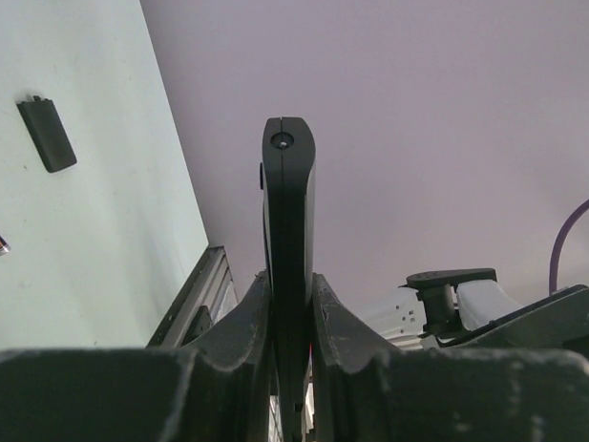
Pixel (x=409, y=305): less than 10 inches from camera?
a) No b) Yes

a) No

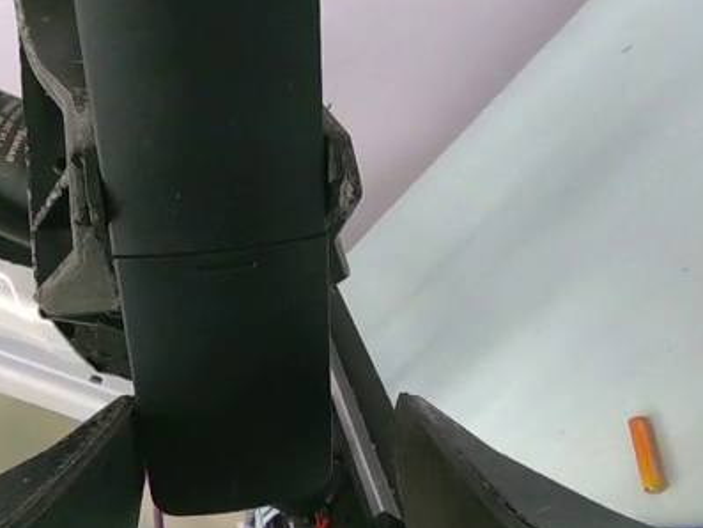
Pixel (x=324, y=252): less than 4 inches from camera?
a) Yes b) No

b) No

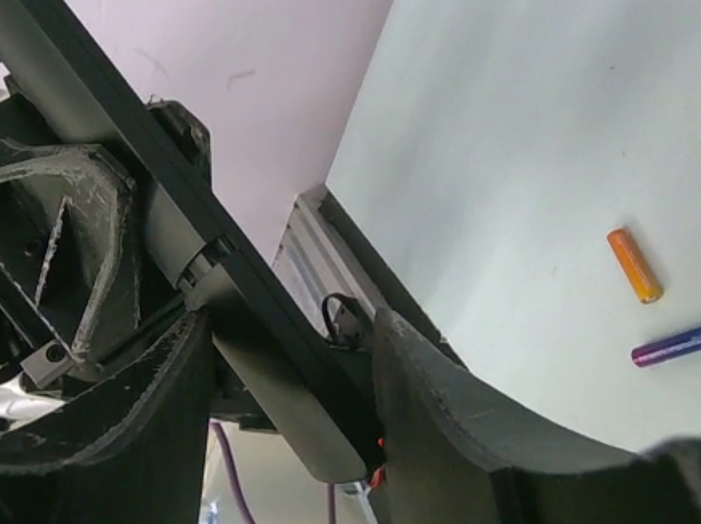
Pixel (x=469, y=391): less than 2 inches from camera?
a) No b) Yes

a) No

